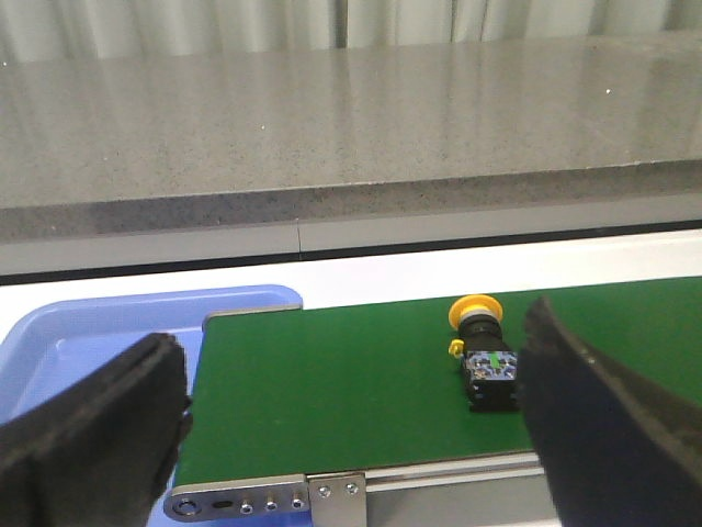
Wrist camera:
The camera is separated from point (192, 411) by 14.0 inches.
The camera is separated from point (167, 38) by 42.4 inches.
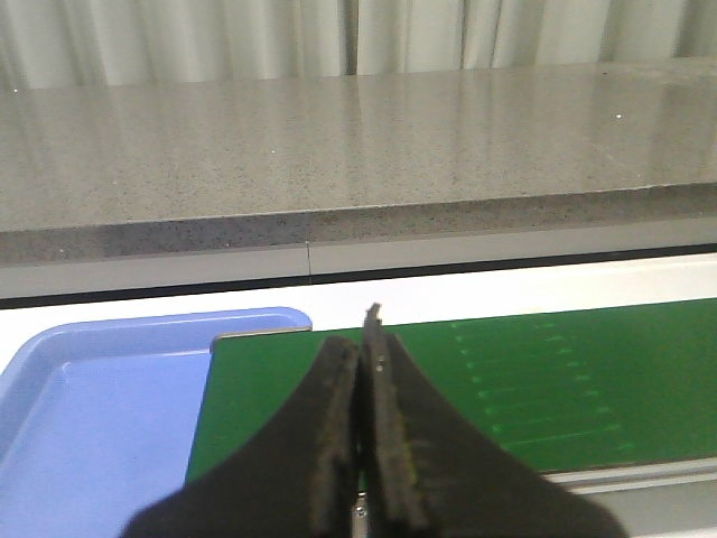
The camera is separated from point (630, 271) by 24.8 inches.
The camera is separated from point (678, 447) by 13.2 inches.
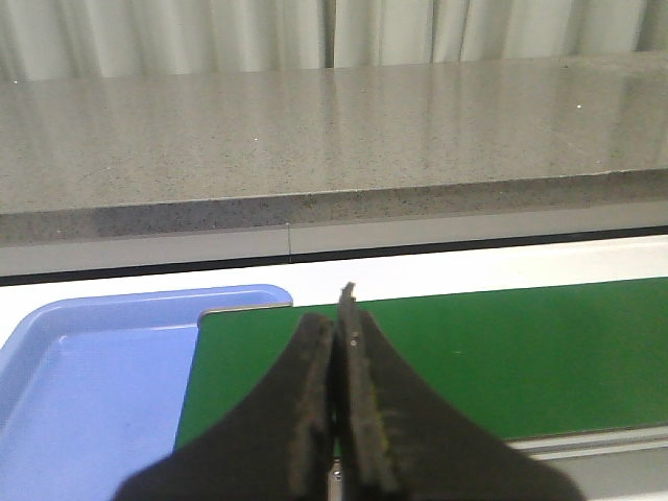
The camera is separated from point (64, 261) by 23.9 inches.
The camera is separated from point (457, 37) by 46.7 inches.
